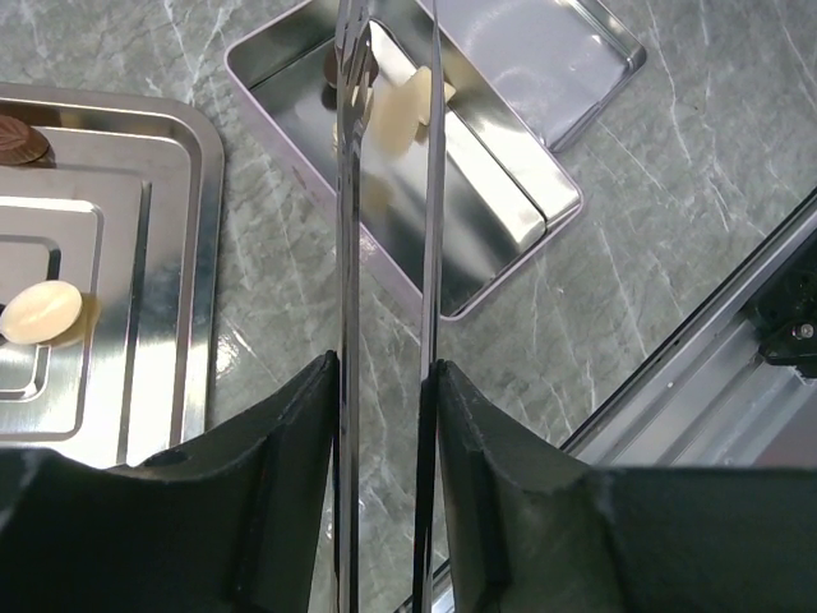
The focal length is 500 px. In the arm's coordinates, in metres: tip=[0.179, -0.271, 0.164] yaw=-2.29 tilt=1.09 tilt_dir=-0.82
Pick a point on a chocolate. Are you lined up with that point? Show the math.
Chocolate: pixel (23, 146)
Going straight down, the gripper lands at: (346, 389)
Error right in the picture ~ -0.183 m
Error up in the picture ~ 0.126 m
Picture right, in the arm's axes = (cos(yaw), sin(yaw)) = (cos(-2.29), sin(-2.29)) = (-0.659, -0.752)
Picture up, in the arm's axes = (-sin(yaw), cos(yaw)) = (0.752, -0.659)
Move = error right * picture right + error up * picture up = -0.183 * (-0.659, -0.752) + 0.126 * (0.752, -0.659) = (0.215, 0.055) m
New position = tip + move = (0.179, -0.271) + (0.215, 0.055) = (0.394, -0.216) m
Distance to move = sqrt(0.215**2 + 0.055**2) = 0.222 m
Lined up (within 0.02 m)? 0.222 >= 0.02, so no
